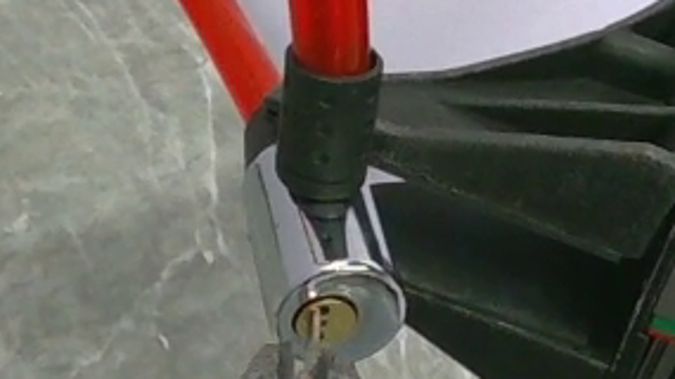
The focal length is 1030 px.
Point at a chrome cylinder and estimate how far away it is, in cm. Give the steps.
Pixel: (332, 297)
Edges: (258, 272), (380, 232)
Apparent size = √((380 − 258)² + (272 − 232)²) = 128 px
True size ≈ 2.3 cm
Depth = focal length × true size / apparent size = 1030 × 2.3 / 128 = 18.5 cm
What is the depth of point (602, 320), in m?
0.204
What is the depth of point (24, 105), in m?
0.519
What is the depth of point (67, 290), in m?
0.458
